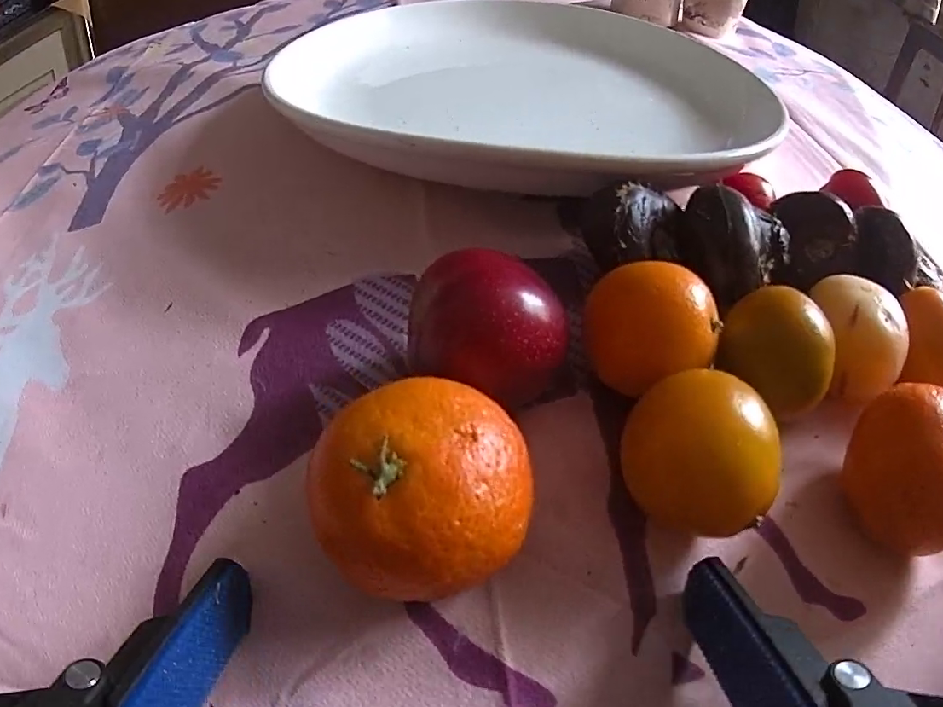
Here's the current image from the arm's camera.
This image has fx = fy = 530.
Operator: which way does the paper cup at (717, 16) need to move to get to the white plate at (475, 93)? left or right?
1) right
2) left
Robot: 2
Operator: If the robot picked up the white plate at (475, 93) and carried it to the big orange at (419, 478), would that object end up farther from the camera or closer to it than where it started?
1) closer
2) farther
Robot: 1
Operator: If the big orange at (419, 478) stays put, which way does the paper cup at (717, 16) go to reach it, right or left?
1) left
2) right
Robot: 1
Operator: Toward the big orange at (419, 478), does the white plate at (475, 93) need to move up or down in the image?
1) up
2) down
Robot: 2
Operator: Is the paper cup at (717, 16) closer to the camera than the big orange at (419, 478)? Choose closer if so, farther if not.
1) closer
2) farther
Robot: 2
